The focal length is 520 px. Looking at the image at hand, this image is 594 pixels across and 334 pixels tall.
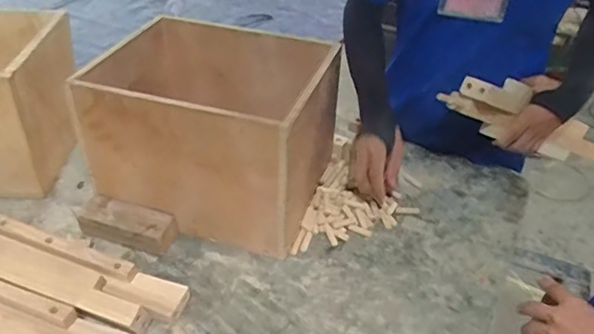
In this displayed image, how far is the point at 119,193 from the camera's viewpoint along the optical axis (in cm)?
78.5

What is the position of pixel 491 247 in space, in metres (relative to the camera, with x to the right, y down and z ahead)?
(0.305, 0.126, 0.809)

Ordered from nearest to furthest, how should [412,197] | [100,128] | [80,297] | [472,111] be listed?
[80,297] < [100,128] < [472,111] < [412,197]

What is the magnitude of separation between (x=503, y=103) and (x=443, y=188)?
0.176m

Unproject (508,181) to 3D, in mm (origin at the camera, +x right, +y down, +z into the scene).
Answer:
(378, 26, 927)

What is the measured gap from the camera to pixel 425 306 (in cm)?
70.6

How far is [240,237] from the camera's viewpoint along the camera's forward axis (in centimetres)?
76.9

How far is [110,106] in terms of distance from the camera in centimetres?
69.3

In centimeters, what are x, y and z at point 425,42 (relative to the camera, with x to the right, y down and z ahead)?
(21.2, -20.5, 86.1)

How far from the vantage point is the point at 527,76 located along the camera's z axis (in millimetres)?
833

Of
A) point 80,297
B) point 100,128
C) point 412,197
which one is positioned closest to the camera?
point 80,297

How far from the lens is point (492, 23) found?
805 millimetres

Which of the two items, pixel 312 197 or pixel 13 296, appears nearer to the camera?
pixel 13 296

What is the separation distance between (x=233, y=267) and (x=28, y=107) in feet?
1.311

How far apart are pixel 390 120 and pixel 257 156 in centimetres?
27.6

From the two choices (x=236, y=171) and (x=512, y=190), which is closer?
(x=236, y=171)

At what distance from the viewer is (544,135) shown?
0.924m

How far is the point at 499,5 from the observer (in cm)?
78.5

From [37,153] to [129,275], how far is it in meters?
0.301

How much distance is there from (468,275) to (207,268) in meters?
0.385

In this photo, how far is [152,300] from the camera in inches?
26.42

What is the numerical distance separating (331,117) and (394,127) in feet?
0.384

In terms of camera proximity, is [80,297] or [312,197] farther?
[312,197]
